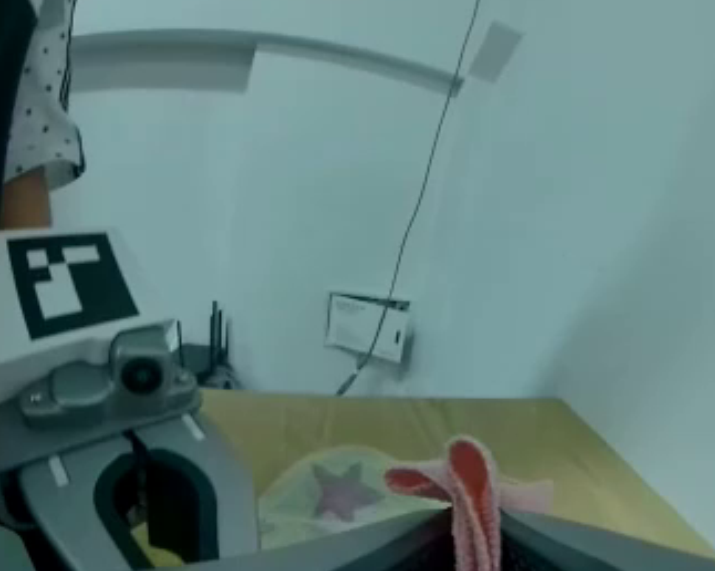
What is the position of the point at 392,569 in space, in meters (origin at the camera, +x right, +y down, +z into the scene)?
(0.003, 0.059, 0.056)

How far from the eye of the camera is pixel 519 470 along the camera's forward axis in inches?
12.99

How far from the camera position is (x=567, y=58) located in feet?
1.989

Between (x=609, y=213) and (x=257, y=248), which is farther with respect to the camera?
(x=257, y=248)

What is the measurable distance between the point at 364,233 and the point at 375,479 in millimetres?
993

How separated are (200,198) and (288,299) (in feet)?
1.538

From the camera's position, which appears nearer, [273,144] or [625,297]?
[625,297]

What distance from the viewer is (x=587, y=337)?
1.513 ft

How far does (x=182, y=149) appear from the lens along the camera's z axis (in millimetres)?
1167

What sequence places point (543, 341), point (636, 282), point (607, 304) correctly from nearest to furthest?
point (636, 282) → point (607, 304) → point (543, 341)

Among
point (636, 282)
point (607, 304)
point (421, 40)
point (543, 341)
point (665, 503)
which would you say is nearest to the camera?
point (665, 503)

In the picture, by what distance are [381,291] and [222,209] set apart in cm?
62.3

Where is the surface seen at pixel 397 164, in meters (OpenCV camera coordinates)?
(0.120, -0.409, 1.132)

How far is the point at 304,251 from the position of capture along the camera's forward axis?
1212 millimetres

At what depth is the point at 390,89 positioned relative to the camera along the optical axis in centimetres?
107.4

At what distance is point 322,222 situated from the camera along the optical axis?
46.75 inches

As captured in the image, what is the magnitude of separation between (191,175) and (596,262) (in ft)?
4.101

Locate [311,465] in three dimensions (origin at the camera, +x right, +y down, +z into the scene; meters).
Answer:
(-0.050, 0.161, 0.287)

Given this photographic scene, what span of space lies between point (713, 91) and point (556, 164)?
1.159 ft

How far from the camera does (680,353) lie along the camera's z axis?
0.282m

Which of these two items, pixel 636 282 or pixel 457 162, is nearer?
pixel 636 282

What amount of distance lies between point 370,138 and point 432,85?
0.899 ft

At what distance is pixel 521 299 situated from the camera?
2.222ft
